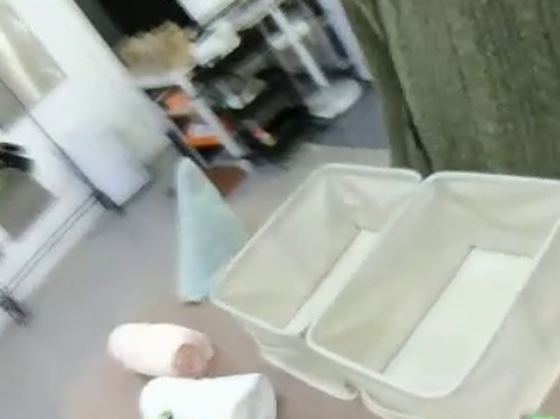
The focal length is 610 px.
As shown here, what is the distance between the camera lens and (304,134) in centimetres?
351.2

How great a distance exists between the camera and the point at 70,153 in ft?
13.655

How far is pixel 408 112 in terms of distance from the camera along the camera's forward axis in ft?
2.816

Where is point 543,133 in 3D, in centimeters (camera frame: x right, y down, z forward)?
(30.9, -9.5, 67.7)

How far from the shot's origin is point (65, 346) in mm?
3375

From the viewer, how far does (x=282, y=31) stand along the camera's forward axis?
135.62 inches

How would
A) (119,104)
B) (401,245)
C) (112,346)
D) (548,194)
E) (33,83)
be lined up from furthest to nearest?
(119,104)
(33,83)
(112,346)
(401,245)
(548,194)

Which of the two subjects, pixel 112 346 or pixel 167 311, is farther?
pixel 167 311

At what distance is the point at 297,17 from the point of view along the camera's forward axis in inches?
144.12

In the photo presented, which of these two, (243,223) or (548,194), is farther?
(243,223)

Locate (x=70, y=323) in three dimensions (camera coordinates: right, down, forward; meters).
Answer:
(-1.282, 0.666, 3.552)

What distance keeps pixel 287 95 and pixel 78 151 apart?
1.589 m

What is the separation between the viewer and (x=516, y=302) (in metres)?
0.533

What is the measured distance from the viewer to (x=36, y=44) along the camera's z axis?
4.164 metres

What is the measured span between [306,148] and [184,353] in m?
2.639

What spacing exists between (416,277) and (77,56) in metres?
4.141

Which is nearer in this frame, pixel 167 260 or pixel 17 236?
pixel 167 260

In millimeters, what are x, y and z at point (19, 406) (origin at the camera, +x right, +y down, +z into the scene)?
(-1519, 1091, 3198)

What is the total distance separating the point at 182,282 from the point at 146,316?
0.132 meters

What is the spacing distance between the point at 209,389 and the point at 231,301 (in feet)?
0.438

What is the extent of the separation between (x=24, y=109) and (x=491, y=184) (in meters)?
4.118

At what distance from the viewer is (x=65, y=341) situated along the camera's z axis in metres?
3.421

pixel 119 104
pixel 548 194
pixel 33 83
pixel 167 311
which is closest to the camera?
pixel 548 194
